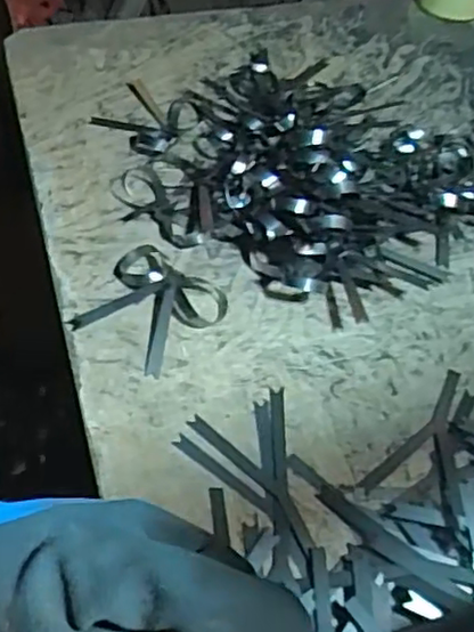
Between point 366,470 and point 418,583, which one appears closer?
point 418,583

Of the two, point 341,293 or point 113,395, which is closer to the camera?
point 113,395

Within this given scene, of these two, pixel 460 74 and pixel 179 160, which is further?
pixel 460 74

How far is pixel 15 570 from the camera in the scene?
0.23m

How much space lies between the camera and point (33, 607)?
221 millimetres

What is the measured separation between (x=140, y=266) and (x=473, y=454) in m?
0.28

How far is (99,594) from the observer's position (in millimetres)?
222

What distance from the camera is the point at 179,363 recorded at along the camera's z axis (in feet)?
1.70

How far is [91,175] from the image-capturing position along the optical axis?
0.61 m

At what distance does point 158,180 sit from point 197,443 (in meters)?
0.24

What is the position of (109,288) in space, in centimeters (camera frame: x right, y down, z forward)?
(-9.6, -2.1, 54.4)

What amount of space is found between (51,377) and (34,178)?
20.83 inches

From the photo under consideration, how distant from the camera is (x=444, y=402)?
529 mm

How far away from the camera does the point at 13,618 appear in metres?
0.22

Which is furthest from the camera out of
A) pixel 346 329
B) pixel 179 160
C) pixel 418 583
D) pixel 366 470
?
pixel 179 160

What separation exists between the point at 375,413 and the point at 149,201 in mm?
249

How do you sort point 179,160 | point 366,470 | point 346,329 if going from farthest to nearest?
point 179,160
point 346,329
point 366,470

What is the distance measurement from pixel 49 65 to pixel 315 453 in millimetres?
431

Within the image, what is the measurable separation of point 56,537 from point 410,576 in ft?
0.89

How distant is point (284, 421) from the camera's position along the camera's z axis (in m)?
0.51

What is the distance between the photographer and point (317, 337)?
54.8cm

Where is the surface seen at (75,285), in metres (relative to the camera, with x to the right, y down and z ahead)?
(-0.123, -0.023, 0.546)

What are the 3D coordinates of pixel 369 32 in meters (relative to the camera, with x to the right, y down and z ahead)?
(0.143, -0.305, 0.785)
